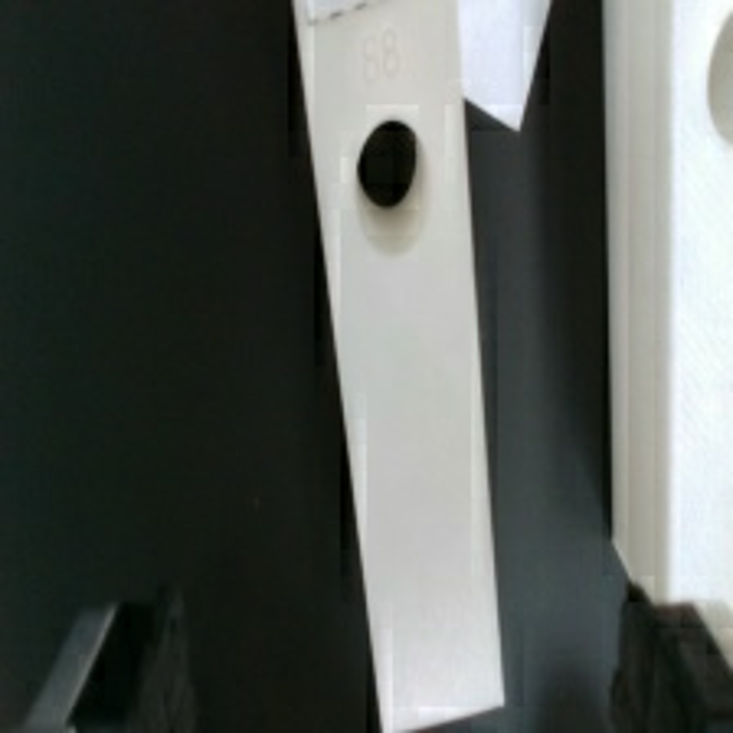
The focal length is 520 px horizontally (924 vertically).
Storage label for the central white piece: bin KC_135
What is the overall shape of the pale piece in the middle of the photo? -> A long, narrow bar
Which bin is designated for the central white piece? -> The designated bin for the central white piece is KC_135.
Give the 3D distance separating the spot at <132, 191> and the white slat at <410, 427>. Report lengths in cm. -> They're about 8.0 centimeters apart.
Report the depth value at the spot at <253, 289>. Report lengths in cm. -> Looks like 13.9 centimeters.
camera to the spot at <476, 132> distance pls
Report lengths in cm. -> 13.3 centimeters, roughly.
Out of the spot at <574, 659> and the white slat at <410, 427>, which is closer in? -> Going with the white slat at <410, 427>.
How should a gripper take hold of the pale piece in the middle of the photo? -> It should close gently across the two long sides of the piece, keeping clear of the neighbouring white parts.
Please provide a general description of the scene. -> Several white or off-white parts are seen against a dark surface. A long piece with a dark opening near its upper end occupies the middle, while a thicker white part stands at the right edge and further white pieces enter from the top. Dark, blurred shapes, probably the gripper's fingers, appear in the two lower corners.
